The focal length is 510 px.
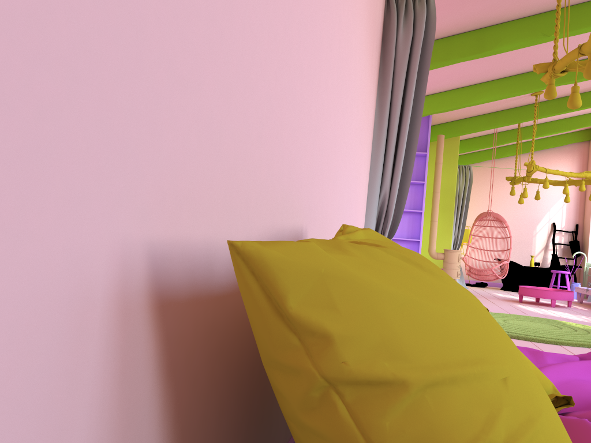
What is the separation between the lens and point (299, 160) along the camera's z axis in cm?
149

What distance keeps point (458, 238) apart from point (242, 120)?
36.4 ft

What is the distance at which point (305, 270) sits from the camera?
63 centimetres

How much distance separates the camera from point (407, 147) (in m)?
3.92

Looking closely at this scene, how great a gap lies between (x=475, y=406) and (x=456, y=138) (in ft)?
33.6

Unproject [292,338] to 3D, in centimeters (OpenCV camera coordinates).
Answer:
(0, 14, 64)

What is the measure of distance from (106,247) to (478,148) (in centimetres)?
1155

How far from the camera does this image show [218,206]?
897 millimetres

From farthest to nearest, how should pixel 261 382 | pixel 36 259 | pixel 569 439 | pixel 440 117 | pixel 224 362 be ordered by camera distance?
pixel 440 117 > pixel 261 382 > pixel 224 362 > pixel 569 439 > pixel 36 259

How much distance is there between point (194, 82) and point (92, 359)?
1.38ft

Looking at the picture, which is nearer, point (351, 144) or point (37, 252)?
point (37, 252)

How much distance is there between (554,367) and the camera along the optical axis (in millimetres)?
1649

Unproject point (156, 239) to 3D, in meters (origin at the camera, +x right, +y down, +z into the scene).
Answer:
(-0.19, 0.02, 0.69)

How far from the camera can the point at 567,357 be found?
77.7 inches

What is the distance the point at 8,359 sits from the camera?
0.44m

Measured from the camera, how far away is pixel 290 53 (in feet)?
4.26

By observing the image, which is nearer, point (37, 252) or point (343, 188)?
point (37, 252)

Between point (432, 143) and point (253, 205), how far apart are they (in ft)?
32.3

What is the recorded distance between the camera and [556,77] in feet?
14.5

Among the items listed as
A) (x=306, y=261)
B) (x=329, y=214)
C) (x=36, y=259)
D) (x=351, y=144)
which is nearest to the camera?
(x=36, y=259)

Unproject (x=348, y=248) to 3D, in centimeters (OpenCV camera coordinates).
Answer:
(8, 3, 77)

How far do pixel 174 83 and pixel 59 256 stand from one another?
0.31 meters

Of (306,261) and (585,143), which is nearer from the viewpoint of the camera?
(306,261)
